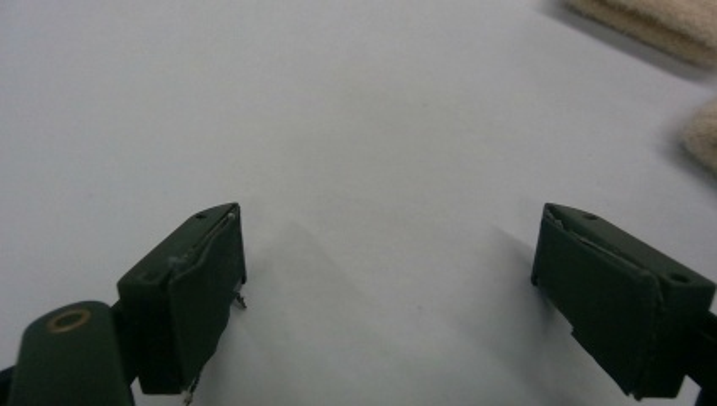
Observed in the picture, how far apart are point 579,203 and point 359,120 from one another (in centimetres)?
7.7

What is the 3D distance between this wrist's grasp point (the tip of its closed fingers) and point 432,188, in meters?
0.019

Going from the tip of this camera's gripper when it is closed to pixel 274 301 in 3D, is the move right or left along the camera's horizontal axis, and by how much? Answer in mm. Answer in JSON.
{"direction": "left", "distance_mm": 32}

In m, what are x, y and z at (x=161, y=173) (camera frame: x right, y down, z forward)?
(-0.064, -0.010, 0.120)

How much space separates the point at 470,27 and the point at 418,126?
0.061 m

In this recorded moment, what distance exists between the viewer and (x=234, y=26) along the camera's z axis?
0.156 meters

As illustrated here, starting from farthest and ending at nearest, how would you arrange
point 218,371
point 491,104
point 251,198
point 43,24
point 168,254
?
point 43,24
point 491,104
point 251,198
point 218,371
point 168,254

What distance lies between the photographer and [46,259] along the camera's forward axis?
0.106m

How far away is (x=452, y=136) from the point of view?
12.9 cm

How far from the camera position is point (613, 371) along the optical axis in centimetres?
6.7

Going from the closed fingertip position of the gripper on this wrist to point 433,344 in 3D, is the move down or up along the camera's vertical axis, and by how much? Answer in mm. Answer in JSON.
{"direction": "down", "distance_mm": 30}

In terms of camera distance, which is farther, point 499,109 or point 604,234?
point 499,109

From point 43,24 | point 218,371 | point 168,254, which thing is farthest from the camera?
point 43,24

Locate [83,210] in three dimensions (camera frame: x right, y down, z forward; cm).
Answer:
(-8.5, 0.3, 11.3)

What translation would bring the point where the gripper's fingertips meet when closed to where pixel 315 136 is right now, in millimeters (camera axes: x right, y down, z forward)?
(-24, -30, 16)

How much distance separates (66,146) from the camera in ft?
0.411

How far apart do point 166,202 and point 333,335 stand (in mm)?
67

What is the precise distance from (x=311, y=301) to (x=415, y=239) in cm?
3.5

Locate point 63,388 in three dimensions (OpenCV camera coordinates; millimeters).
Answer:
(-38, 24, 47)

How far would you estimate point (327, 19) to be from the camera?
159 millimetres

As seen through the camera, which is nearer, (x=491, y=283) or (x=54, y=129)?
(x=491, y=283)

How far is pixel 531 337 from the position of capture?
97 millimetres

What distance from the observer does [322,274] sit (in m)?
0.104

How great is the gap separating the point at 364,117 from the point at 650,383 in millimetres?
104

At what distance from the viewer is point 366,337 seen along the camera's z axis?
96 mm

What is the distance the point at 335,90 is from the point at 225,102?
1.61 inches

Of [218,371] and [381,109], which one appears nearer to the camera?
[218,371]
